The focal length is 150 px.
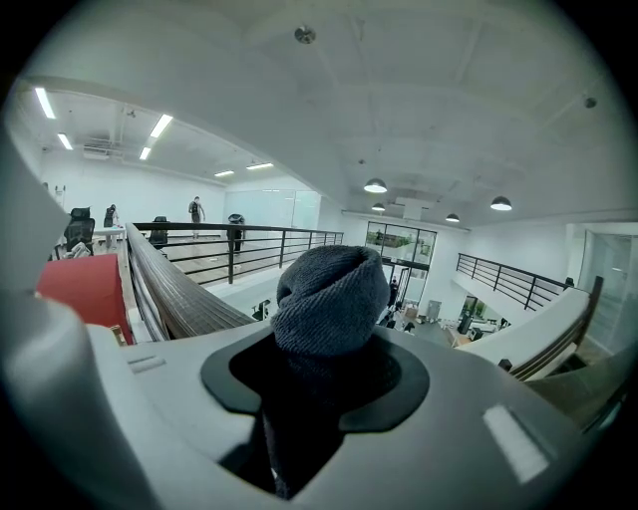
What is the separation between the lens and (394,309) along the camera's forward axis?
436.7cm

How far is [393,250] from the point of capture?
259.93 inches

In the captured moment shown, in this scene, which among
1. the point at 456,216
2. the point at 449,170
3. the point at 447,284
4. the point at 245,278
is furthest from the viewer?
the point at 447,284

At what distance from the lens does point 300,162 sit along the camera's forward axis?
2.695 meters

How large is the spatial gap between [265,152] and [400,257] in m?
6.743

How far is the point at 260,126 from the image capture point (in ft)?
5.438

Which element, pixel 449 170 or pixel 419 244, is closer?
pixel 449 170

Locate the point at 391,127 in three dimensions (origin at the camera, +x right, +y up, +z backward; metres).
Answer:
(1.462, 2.496, -2.370)

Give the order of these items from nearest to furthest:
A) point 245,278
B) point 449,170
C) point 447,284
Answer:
point 245,278 → point 449,170 → point 447,284

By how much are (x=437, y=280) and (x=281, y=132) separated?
7.742 metres

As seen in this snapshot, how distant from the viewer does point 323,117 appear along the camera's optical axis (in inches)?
97.51

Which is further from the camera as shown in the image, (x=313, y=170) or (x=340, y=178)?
(x=340, y=178)

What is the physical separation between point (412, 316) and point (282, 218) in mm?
7261

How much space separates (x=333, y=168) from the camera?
4.118 m

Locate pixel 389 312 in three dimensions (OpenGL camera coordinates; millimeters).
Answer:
(2320, -2052, -4507)

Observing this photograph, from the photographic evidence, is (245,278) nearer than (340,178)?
Yes

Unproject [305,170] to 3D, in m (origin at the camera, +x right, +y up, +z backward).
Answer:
(-0.288, 1.672, -2.916)

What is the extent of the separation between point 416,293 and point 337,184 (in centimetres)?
616.7

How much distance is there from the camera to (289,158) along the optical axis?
240.1 cm

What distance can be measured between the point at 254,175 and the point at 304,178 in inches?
143.28

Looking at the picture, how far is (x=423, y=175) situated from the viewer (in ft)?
12.366

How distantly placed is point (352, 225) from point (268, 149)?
5541 millimetres

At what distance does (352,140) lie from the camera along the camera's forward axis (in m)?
3.140
